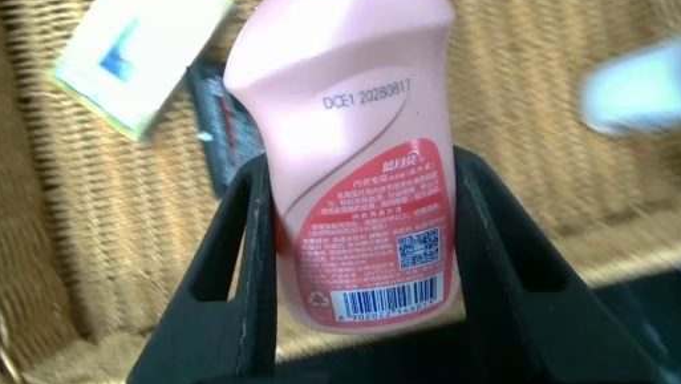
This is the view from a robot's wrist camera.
Where along the depth axis is the small yellow-green card located at (141, 39), counting from the camera in mm? Use a full sentence.
The small yellow-green card located at (141, 39) has a depth from the camera of 228 millimeters.

In this picture, how far from the camera is the spot at pixel (36, 60) in mm? Use a full sentence.
Along the camera's viewing axis, the spot at pixel (36, 60) is 247 millimeters out.

What is the Euclidean distance between the small yellow-green card located at (141, 39) and the spot at pixel (639, 36) in mm? Use a full sentence.
The segment joining the small yellow-green card located at (141, 39) and the spot at pixel (639, 36) has a length of 294 millimeters.

Which is at less depth: the spot at pixel (329, 170) or the spot at pixel (639, 36)? Use a full sentence.
Of the spot at pixel (329, 170) and the spot at pixel (639, 36), nearest the camera position is the spot at pixel (329, 170).

